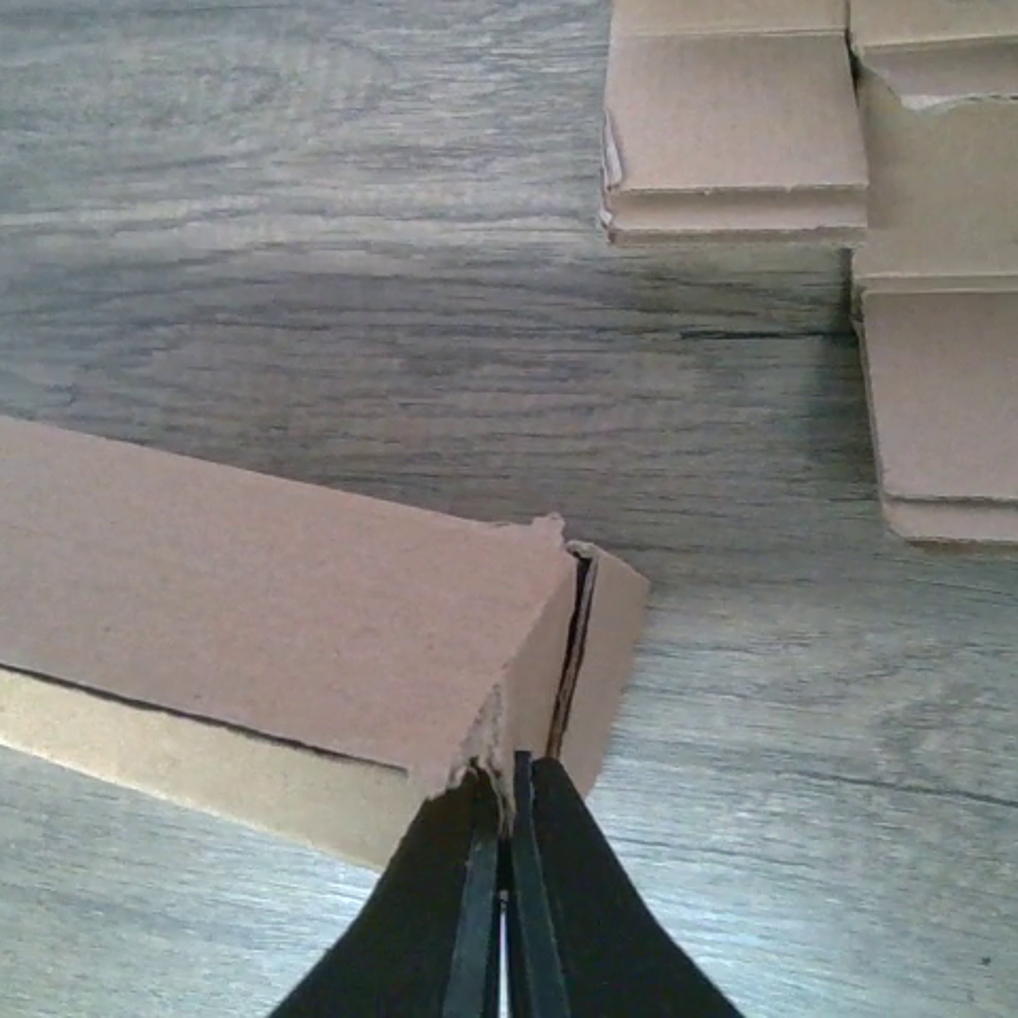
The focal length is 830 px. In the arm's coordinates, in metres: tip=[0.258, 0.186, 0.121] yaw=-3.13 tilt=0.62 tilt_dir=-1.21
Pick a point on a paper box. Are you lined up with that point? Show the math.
Paper box: at (942, 51)
Where the gripper would land if it went straight down: (501, 807)
Offset right in the image ~ 0.080 m
Offset up in the image ~ 0.149 m
Image right, in the arm's axes = (cos(yaw), sin(yaw)) = (cos(-3.13), sin(-3.13)) = (-1.000, -0.012)
Image up, in the arm's axes = (-sin(yaw), cos(yaw)) = (0.012, -1.000)
Move = offset right * image right + offset up * image up = 0.080 * (-1.000, -0.012) + 0.149 * (0.012, -1.000) = (-0.078, -0.150) m
New position = tip + move = (0.258, 0.186) + (-0.078, -0.150) = (0.180, 0.036) m
Distance to move = sqrt((-0.078)**2 + (-0.150)**2) = 0.169 m
Lined up (within 0.02 m)? 0.169 >= 0.02, so no
